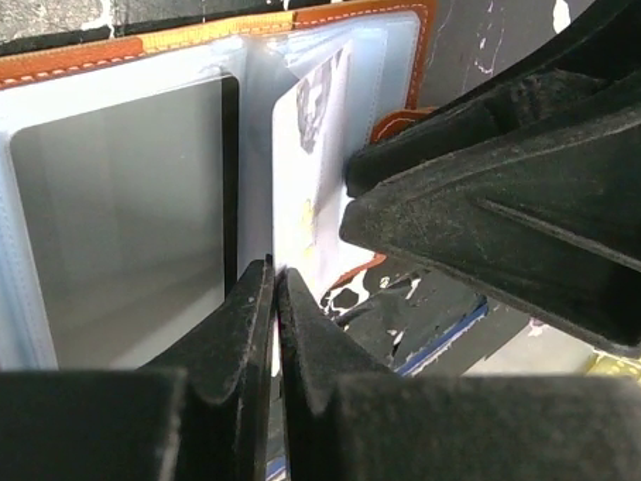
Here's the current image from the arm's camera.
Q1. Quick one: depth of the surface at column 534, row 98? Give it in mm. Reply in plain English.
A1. The camera sees the surface at column 534, row 98 at a depth of 158 mm.

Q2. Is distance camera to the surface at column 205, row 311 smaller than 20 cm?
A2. yes

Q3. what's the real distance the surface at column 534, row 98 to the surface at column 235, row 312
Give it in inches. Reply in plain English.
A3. The segment joining the surface at column 534, row 98 and the surface at column 235, row 312 has a length of 4.2 in.

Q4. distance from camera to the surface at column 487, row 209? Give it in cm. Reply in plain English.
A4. The surface at column 487, row 209 has a depth from the camera of 14.3 cm.

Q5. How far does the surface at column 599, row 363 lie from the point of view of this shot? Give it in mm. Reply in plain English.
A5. The surface at column 599, row 363 sits 743 mm from the camera.

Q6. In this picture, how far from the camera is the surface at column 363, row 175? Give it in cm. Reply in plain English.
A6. From where the picture was taken, the surface at column 363, row 175 is about 17.4 cm away.

